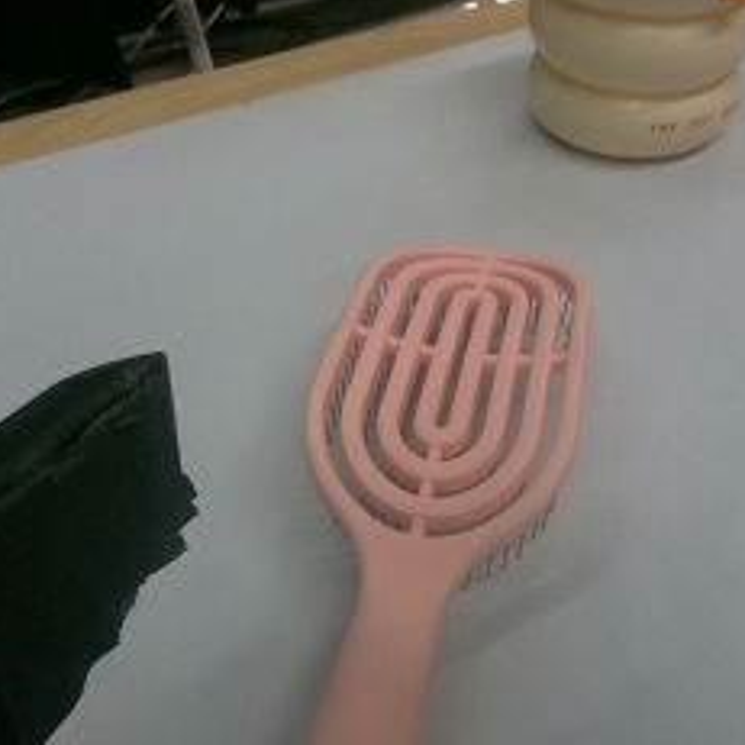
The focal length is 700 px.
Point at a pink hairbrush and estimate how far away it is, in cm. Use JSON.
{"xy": [446, 391], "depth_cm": 19.8}
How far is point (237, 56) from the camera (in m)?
1.821
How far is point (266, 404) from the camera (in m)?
0.235
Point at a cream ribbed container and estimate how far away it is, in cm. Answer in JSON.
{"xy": [646, 33], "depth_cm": 28.2}
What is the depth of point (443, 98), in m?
0.379
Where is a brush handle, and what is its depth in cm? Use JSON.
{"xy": [369, 714], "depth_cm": 14.4}
